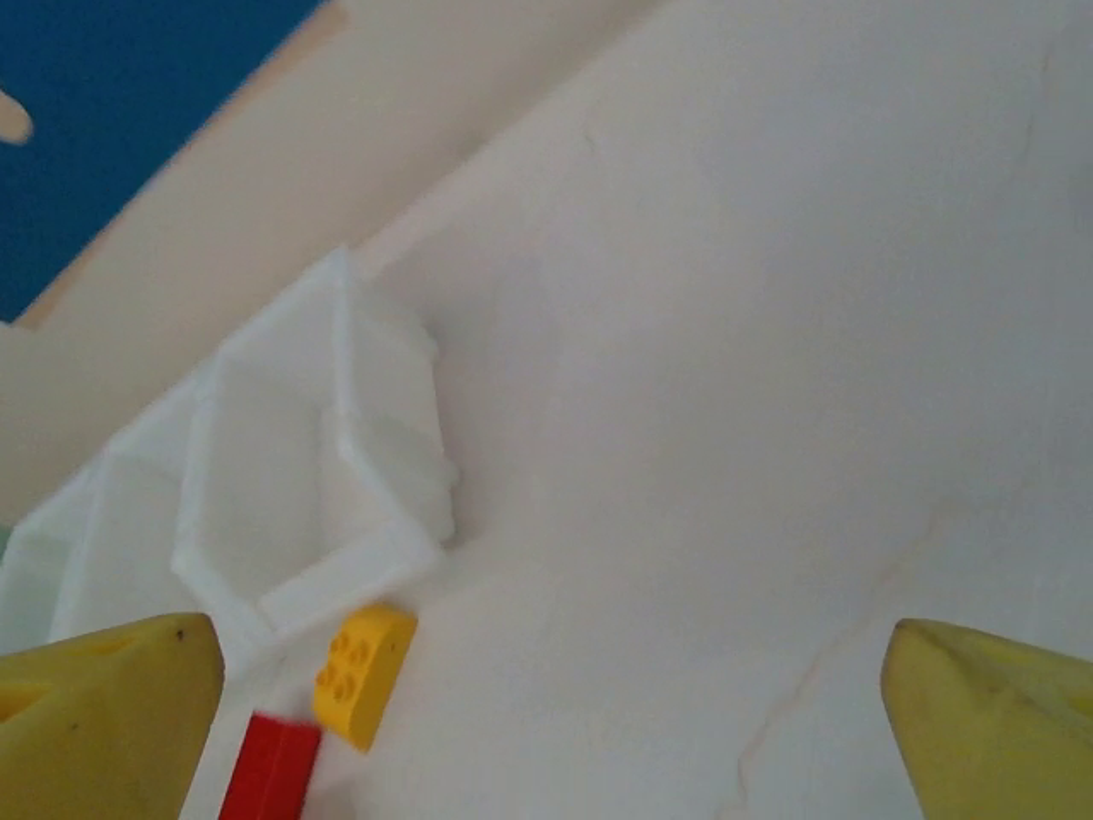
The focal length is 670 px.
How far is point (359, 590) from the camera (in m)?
0.315
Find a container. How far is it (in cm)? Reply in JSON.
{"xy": [309, 496], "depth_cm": 39.9}
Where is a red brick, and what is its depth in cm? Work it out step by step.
Pixel: (275, 773)
Opposite edges: (236, 763), (307, 783)
Span in pixels = √((307 − 236)² + (783 − 763)²) = 74 px
Actual span ≈ 3.7 cm
Depth = focal length × actual span / span in pixels = 670 × 3.7 / 74 = 33.5 cm
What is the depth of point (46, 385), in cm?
60.8
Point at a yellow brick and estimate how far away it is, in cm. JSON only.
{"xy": [364, 675], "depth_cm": 30.4}
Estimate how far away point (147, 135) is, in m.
0.448
